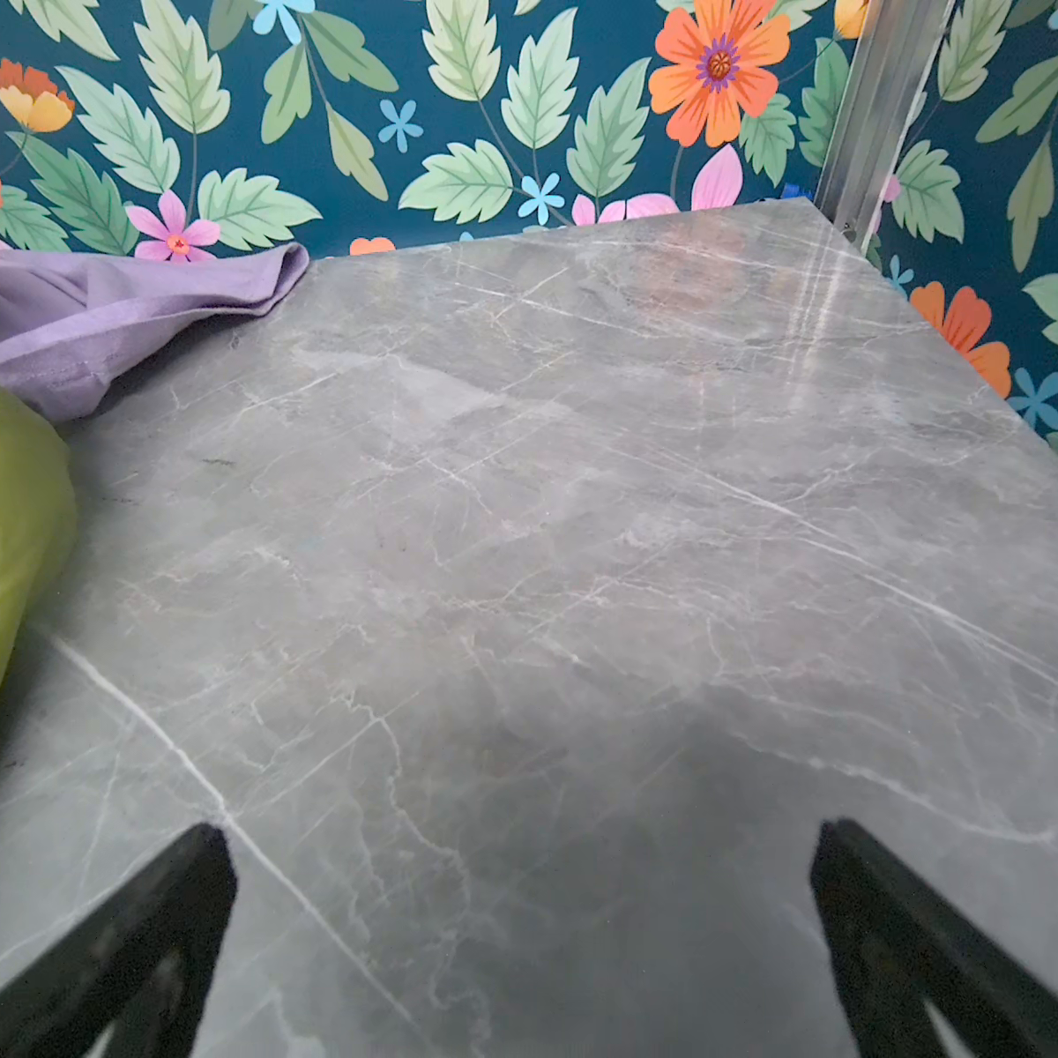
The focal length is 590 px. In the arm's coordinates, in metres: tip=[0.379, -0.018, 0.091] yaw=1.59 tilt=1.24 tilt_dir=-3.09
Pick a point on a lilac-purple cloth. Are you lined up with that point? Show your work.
Lilac-purple cloth: at (65, 324)
Going straight down, the gripper lands at: (537, 952)
Error right in the image ~ -0.211 m
Error up in the image ~ 0.223 m
Image right, in the arm's axes = (cos(yaw), sin(yaw)) = (cos(1.59), sin(1.59)) = (-0.019, 1.000)
Image up, in the arm's axes = (-sin(yaw), cos(yaw)) = (-1.000, -0.019)
Move = error right * image right + error up * image up = -0.211 * (-0.019, 1.000) + 0.223 * (-1.000, -0.019) = (-0.219, -0.215) m
New position = tip + move = (0.379, -0.018) + (-0.219, -0.215) = (0.160, -0.233) m
Distance to move = sqrt((-0.219)**2 + (-0.215)**2) = 0.307 m
Lined up (within 0.02 m)? 0.307 >= 0.02, so no
